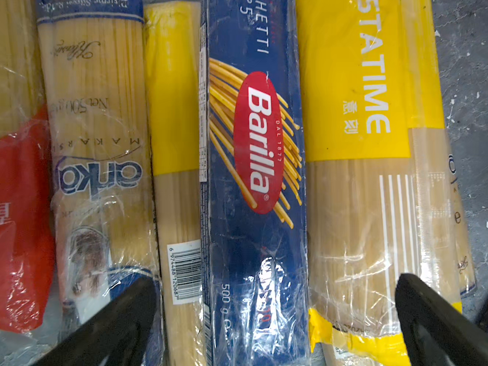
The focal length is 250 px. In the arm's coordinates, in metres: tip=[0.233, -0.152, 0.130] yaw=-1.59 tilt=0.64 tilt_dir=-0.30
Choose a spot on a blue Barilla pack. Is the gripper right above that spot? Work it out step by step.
Blue Barilla pack: pixel (253, 232)
Spot straight below the gripper: (256, 257)
Gap right in the picture ≈ -0.001 m
Gap up in the picture ≈ 0.014 m
Picture right, in the arm's axes = (cos(yaw), sin(yaw)) = (cos(-1.59), sin(-1.59)) = (-0.019, -1.000)
Picture up, in the arm's axes = (-sin(yaw), cos(yaw)) = (1.000, -0.019)
Move = gap right × picture right + gap up × picture up = -0.001 × (-0.019, -1.000) + 0.014 × (1.000, -0.019) = (0.014, 0.001) m
Target = tip + move = (0.233, -0.152) + (0.014, 0.001) = (0.247, -0.151) m
Distance to move = √(0.014² + 0.001²) = 0.014 m
Lined up (within 0.02 m)? 0.014 < 0.02, so yes
